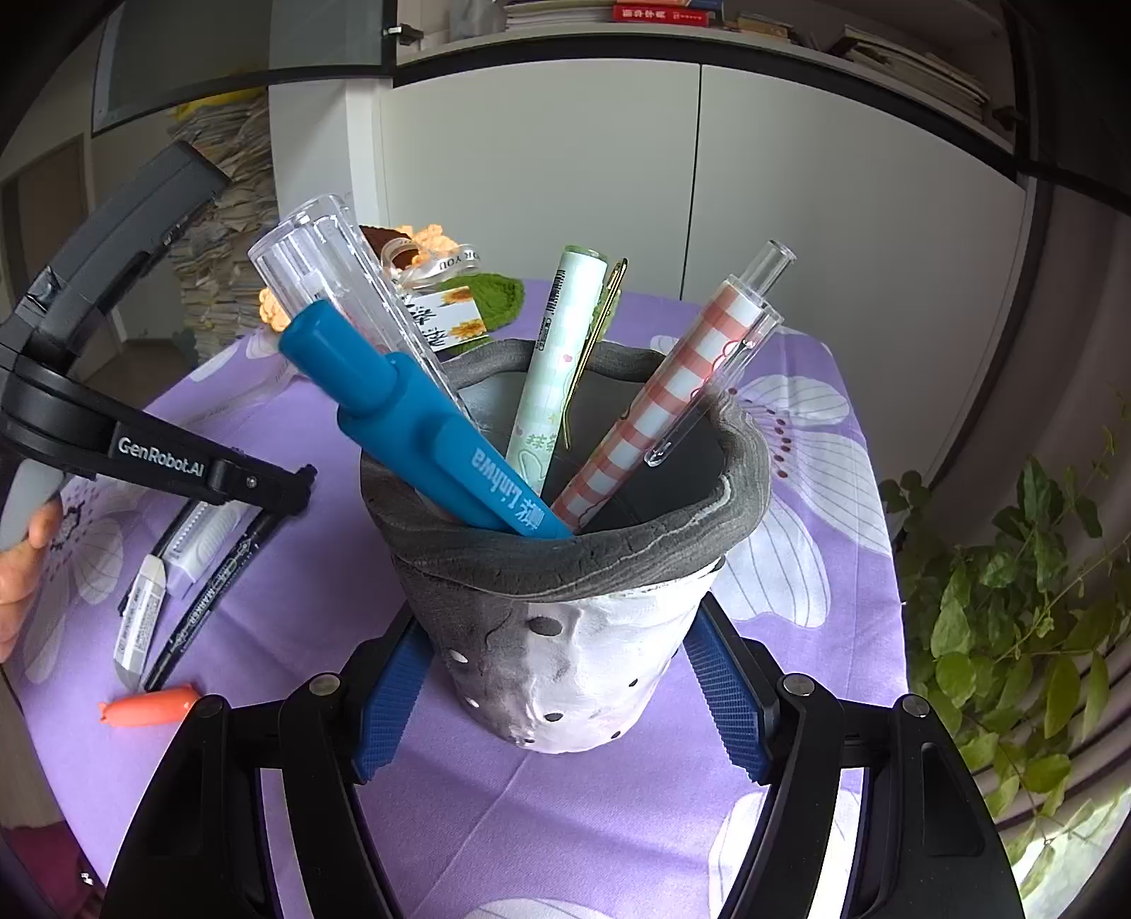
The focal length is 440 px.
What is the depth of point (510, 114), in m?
0.46
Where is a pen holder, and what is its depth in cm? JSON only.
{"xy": [555, 640], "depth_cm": 6.6}
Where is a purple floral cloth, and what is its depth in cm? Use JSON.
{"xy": [481, 828], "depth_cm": 9.7}
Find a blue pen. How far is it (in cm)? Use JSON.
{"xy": [390, 410], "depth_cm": 4.1}
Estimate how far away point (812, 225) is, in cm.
44.1
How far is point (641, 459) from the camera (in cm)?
9.1
